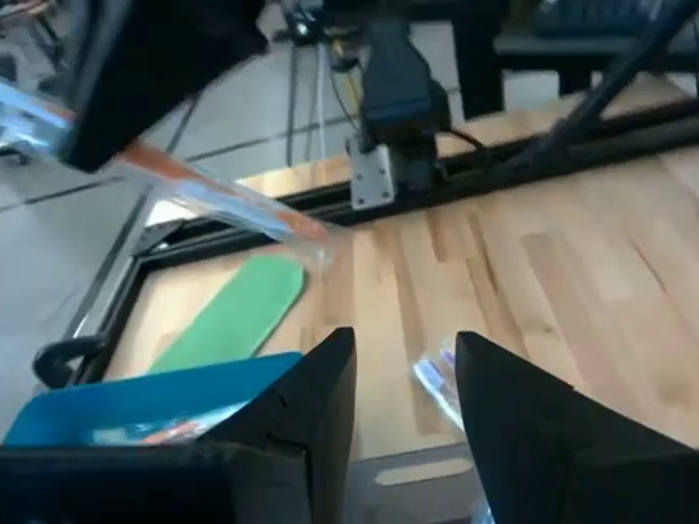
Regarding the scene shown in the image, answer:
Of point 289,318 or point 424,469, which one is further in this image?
point 289,318

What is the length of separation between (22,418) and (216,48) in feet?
1.203

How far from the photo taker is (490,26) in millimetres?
715

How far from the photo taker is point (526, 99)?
736 millimetres

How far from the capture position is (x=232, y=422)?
0.213ft

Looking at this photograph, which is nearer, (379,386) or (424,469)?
(424,469)

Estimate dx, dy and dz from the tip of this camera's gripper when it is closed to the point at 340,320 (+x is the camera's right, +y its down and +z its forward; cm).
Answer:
(-2.2, 3.8, 35.3)

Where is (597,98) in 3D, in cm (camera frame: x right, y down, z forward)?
(25.5, -16.8, 47.5)

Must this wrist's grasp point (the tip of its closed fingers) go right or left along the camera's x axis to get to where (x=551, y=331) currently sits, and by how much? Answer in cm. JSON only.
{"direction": "right", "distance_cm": 15.5}

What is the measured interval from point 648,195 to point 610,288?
5.43 inches

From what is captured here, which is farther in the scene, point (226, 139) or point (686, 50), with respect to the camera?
point (226, 139)

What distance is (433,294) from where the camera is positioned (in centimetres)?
45.5

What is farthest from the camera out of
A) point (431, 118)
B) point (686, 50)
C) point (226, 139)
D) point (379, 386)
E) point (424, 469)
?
point (226, 139)

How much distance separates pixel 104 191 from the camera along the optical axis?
293.4cm

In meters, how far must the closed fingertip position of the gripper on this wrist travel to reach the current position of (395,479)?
0.264

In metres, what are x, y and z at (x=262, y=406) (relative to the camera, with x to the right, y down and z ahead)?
(-0.013, 0.021, 0.069)

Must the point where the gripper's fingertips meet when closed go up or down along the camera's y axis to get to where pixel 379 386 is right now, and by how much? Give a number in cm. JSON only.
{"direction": "down", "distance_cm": 8.5}

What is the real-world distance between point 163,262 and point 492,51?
581mm

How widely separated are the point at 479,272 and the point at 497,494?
15.44 inches

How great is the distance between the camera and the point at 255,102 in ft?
10.980

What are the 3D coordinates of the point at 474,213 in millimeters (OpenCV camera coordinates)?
(140, -55, 526)

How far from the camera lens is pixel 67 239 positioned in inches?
102.25

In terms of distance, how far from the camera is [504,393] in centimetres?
7.6

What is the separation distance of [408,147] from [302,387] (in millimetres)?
474

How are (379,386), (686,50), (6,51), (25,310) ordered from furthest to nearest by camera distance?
(6,51) > (25,310) > (686,50) > (379,386)

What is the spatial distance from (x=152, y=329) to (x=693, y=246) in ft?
1.793

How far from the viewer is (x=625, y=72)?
459 mm
